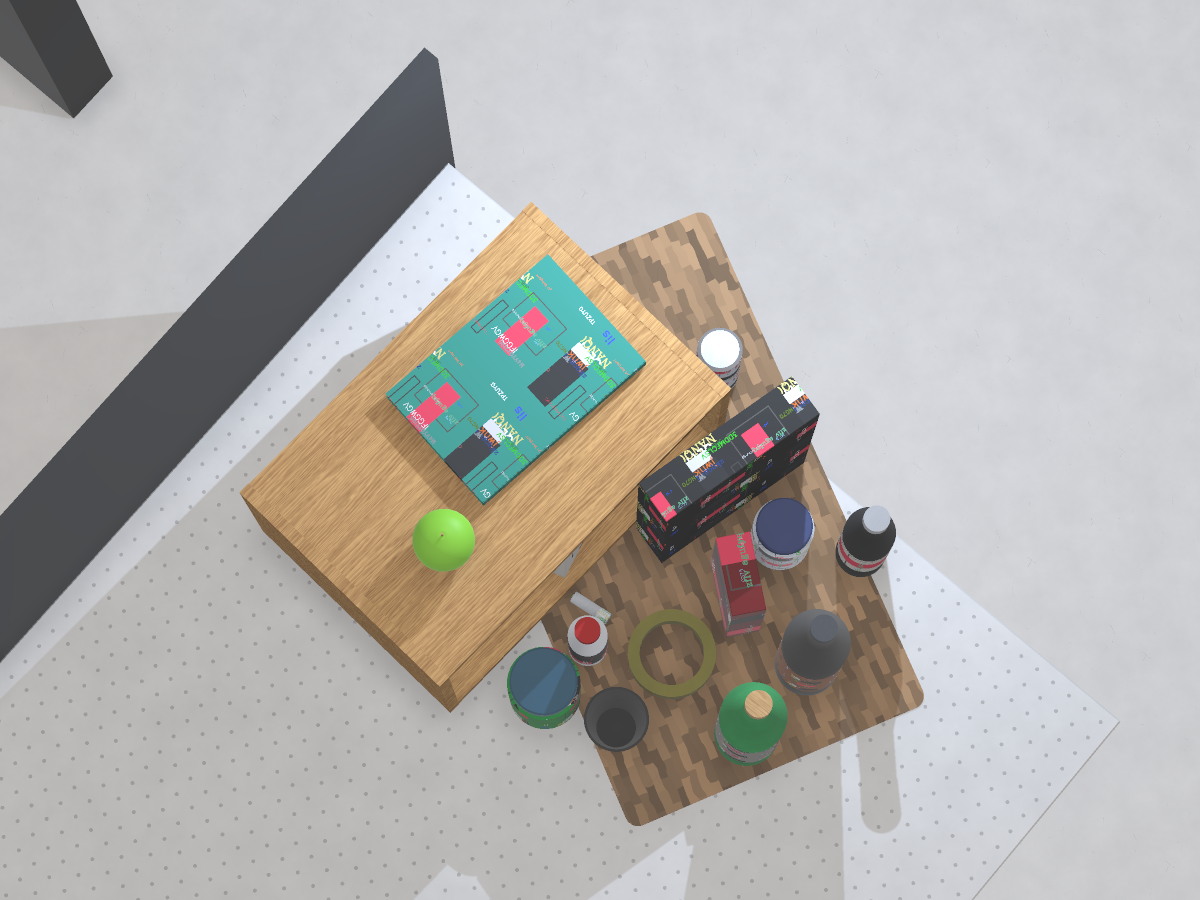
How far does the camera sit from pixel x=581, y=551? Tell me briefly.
Looks like 12.4 feet.
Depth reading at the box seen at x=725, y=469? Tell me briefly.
Roughly 11.5 feet.
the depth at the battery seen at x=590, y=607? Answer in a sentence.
The battery seen at x=590, y=607 sits about 12.3 feet away.
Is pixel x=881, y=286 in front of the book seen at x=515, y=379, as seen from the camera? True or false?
False.
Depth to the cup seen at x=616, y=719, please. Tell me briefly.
Close to 12.3 feet.
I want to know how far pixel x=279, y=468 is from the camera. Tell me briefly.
Roughly 11.6 feet from the viewpoint.
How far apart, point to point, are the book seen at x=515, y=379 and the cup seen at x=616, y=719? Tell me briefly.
~1.5 feet
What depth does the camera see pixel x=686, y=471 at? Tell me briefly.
Depth: 11.5 feet.
